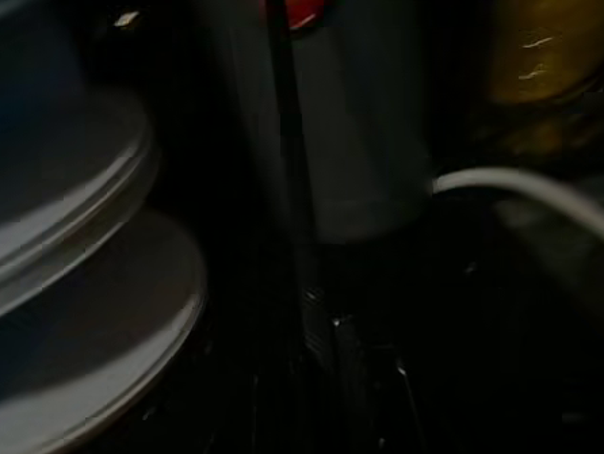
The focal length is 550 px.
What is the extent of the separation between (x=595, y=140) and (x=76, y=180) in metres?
0.321

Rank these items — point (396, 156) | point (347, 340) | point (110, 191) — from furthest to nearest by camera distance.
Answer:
point (396, 156) → point (110, 191) → point (347, 340)

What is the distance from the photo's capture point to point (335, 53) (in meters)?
0.266

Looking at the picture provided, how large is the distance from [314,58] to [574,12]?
175mm

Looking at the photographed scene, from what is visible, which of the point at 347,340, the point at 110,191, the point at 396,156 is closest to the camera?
the point at 347,340

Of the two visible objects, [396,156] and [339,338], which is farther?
[396,156]

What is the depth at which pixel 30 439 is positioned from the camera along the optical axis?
0.246 metres

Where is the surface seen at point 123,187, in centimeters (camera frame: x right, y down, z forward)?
(-7.7, -1.7, 23.7)

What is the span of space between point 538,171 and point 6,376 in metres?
0.337

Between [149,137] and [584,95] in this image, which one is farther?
[584,95]

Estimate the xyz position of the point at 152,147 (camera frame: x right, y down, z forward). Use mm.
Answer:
(-71, -38, 261)

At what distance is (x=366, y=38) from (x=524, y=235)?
156 millimetres

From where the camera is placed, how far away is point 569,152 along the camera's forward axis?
37.6cm

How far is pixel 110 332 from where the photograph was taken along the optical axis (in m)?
0.288

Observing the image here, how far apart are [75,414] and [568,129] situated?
342 mm

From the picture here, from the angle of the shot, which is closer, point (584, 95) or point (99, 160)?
point (99, 160)

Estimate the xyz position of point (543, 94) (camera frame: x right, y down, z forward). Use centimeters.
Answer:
(15.3, -8.4, 36.8)

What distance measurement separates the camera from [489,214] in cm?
33.7

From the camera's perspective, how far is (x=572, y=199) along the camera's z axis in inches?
13.67

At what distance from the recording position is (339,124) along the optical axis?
289 mm

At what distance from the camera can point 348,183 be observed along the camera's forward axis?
311 mm

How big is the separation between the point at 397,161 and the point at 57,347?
8.19 inches

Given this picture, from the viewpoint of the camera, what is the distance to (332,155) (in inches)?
11.88
